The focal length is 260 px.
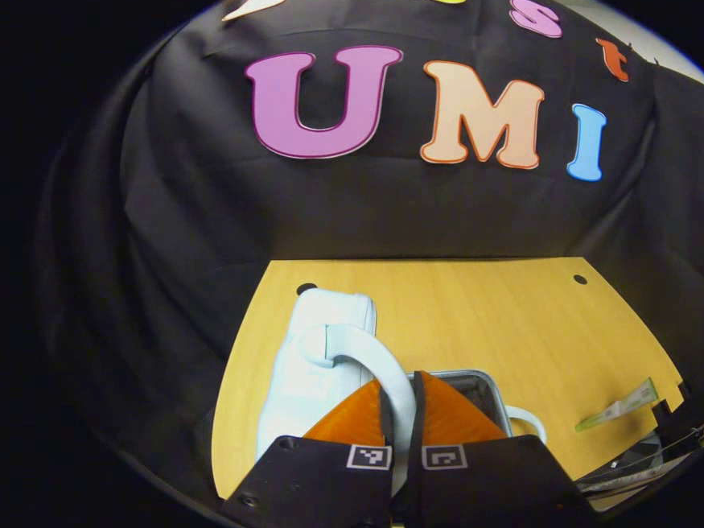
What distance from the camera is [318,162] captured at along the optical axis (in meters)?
0.504

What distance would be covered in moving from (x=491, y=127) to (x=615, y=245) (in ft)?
2.415

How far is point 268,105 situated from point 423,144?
338mm

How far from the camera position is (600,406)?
0.241m

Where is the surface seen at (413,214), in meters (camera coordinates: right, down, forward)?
(0.143, -0.136, 0.592)

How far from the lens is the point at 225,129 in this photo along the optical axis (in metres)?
0.439

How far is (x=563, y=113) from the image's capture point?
14.39 inches

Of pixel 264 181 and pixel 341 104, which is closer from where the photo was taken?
pixel 341 104

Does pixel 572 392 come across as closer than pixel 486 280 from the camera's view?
Yes

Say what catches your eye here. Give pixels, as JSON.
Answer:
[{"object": "suitcase", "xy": [313, 354]}]

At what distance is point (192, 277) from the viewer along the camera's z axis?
71.0 centimetres

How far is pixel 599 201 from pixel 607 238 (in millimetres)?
196

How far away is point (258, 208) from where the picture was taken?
0.588 meters

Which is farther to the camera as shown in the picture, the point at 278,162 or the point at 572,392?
the point at 278,162

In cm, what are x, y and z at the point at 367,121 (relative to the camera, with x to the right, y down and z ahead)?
(1.4, -31.3, 43.2)

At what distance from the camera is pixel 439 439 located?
7.2 cm

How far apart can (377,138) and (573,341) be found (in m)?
0.669

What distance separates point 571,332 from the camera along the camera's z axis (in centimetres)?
41.8
